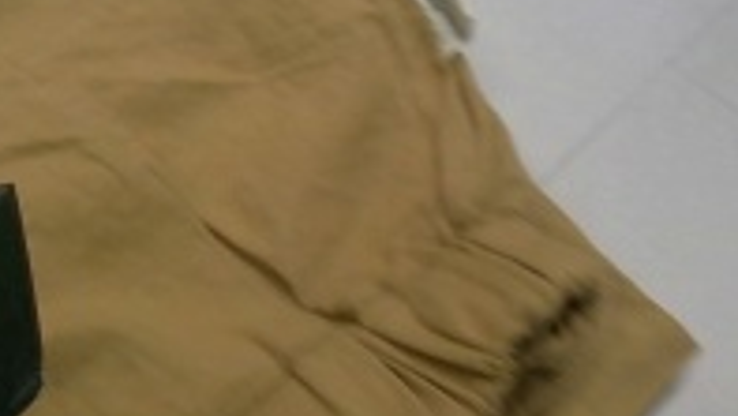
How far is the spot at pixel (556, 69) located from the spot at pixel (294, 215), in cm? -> Approximately 11.4 centimeters.
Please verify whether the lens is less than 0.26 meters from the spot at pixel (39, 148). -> yes
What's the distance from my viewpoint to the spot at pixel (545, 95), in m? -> Around 0.255 meters.
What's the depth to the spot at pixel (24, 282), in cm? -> It's roughly 8.8 centimeters from the lens.
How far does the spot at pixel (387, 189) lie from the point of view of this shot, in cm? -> The camera is 20.0 centimeters from the spot at pixel (387, 189).
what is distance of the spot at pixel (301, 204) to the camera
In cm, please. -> 19.2 centimeters.
